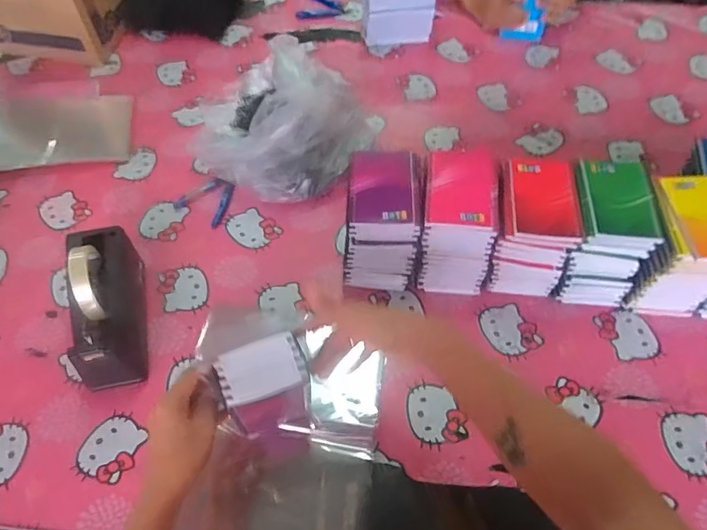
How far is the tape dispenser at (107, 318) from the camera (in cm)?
63.7
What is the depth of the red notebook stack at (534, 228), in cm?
67.6
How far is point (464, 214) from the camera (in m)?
0.64
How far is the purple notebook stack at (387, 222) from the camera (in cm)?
68.1
